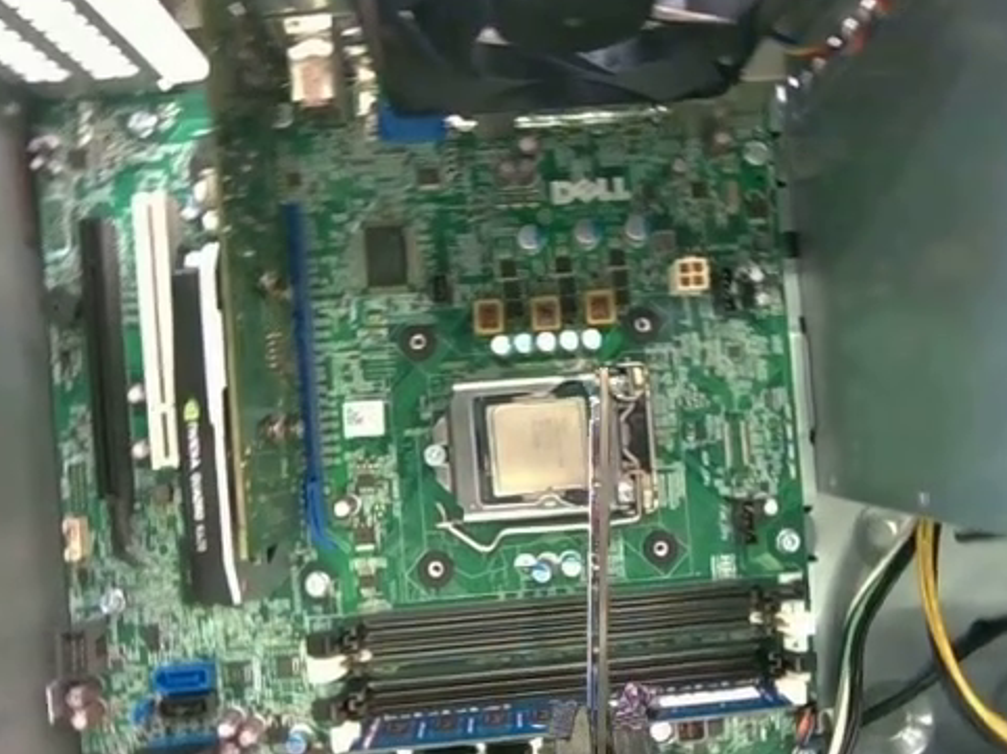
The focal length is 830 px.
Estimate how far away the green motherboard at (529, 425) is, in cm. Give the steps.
Real size ≈ 24.1 cm
Edge pixels: (59, 445), (792, 414)
Size in pixels = √((792 − 59)² + (445 − 414)²) = 734 px
Distance from the camera = focal length × real size / size in pixels = 830 × 24.1 / 734 = 27.3 cm
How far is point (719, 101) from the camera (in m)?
0.263
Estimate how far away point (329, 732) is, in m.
0.270
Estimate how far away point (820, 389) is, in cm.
28.2
